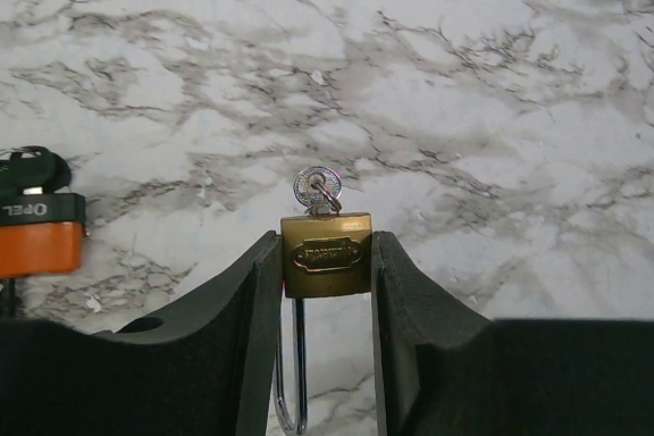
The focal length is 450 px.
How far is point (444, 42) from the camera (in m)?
0.369
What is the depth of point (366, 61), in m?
0.342
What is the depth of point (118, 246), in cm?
25.9
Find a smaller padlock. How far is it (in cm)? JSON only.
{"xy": [35, 232], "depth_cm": 23.1}
